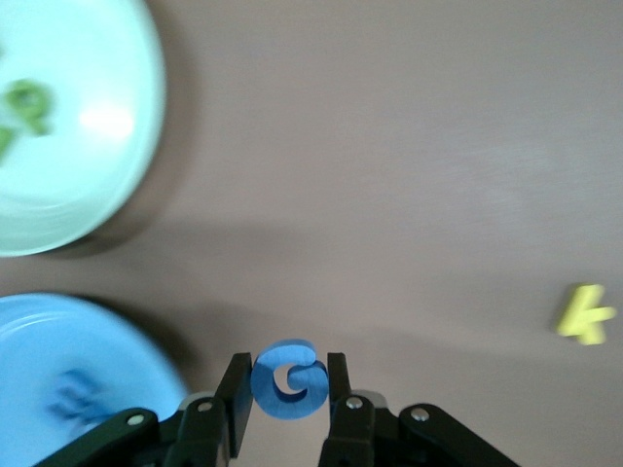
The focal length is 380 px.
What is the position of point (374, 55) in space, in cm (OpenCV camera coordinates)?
(3.8, -11.1, 23.3)

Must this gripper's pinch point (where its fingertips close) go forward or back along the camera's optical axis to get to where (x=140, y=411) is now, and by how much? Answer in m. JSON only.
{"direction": "back", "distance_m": 0.053}

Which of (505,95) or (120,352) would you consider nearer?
(505,95)

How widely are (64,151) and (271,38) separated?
152 millimetres

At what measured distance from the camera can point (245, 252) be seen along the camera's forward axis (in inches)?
9.70

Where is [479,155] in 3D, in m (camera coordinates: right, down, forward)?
(0.103, -0.050, 0.233)

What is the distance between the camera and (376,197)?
0.784ft

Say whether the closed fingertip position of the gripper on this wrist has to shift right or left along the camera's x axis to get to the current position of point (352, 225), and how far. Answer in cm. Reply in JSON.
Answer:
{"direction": "right", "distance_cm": 3.6}

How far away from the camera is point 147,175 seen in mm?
246

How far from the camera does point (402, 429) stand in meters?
0.106

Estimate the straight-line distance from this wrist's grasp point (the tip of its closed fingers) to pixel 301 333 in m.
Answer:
0.085

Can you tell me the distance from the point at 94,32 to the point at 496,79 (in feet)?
0.833

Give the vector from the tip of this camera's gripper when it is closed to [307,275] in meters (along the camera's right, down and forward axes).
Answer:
(0.007, -0.033, 0.081)

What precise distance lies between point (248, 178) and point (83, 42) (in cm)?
13.6

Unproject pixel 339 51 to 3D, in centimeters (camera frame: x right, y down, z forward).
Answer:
(1.6, -11.5, 23.4)

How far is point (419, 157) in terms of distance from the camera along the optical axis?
235mm

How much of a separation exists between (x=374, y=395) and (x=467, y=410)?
0.143m

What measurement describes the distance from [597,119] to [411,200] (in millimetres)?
122

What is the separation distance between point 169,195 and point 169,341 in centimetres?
9.9

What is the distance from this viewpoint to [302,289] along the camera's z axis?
24.6cm

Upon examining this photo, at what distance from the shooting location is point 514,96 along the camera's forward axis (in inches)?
9.02

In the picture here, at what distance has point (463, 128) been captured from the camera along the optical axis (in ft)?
0.762

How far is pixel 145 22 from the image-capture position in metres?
0.236
